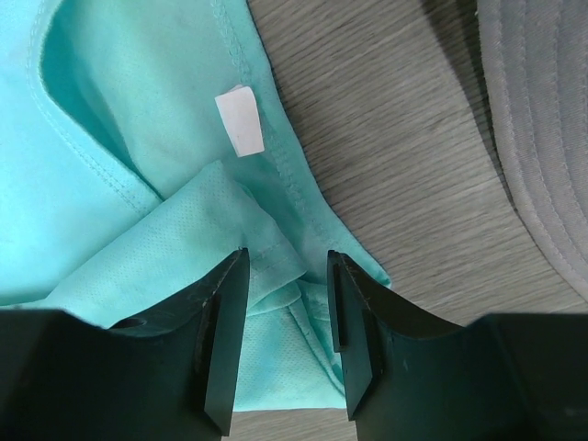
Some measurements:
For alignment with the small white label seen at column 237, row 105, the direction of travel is left.
